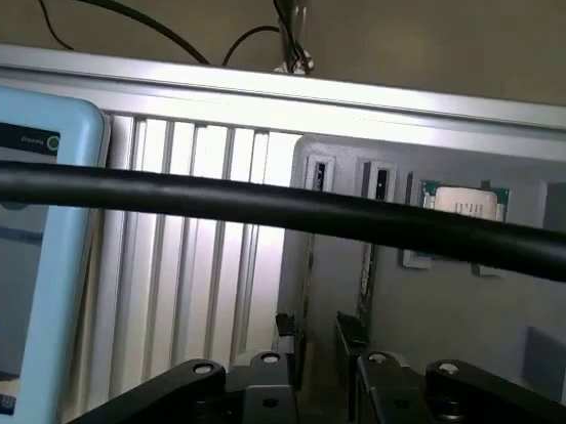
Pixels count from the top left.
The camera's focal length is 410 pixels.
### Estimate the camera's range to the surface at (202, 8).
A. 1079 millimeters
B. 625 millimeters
A

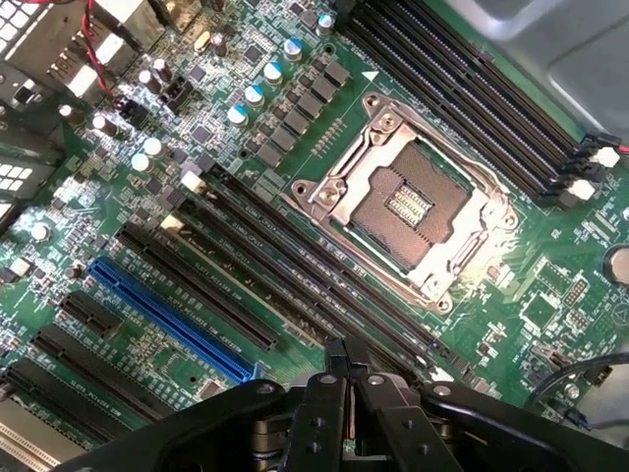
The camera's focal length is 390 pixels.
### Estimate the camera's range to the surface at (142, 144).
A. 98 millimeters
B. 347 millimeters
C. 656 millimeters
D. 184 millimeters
D

